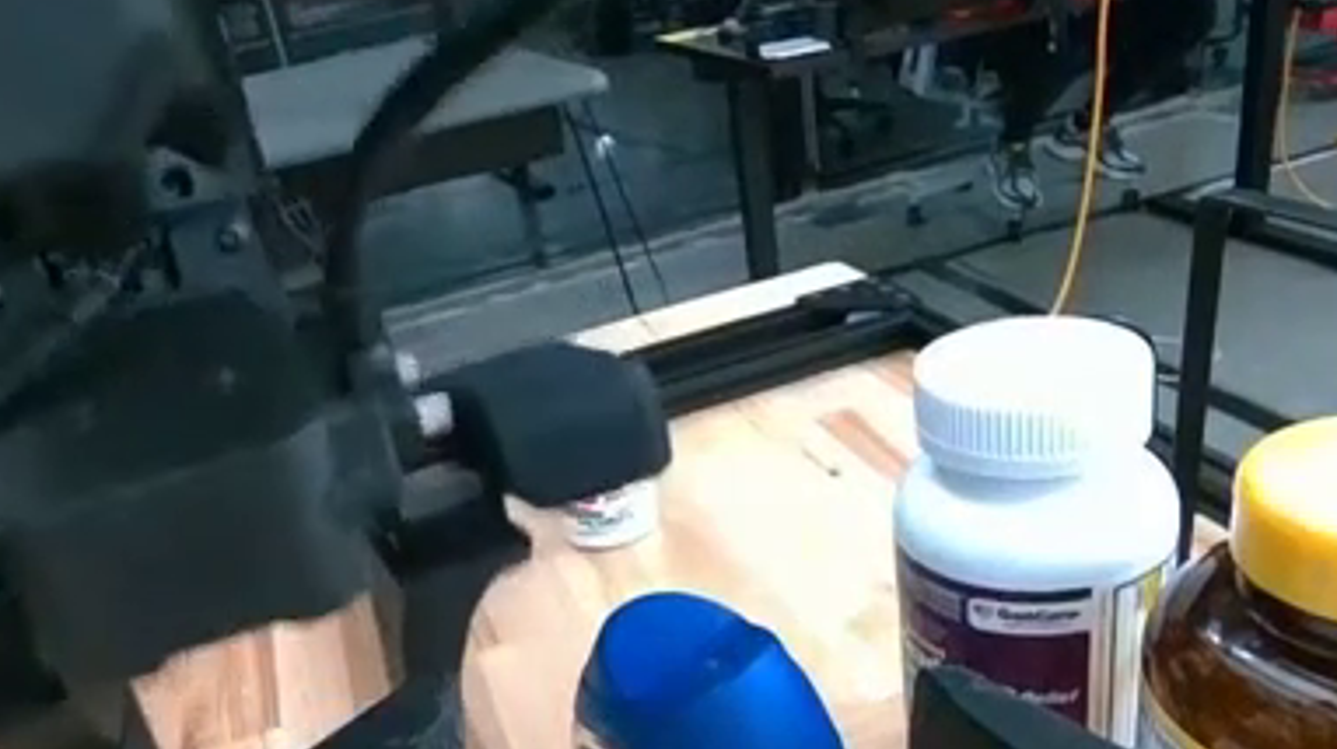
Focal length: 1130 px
* **the white cap located at (1034, 383) aperture needed:** 4.8 cm
* **spatial distance the white bottle located at (1041, 495) to the white cap located at (1034, 383):** 2.4 cm
* **depth of the white bottle located at (1041, 495):** 24.2 cm
* **measured depth of the white cap located at (1034, 383):** 24.1 cm
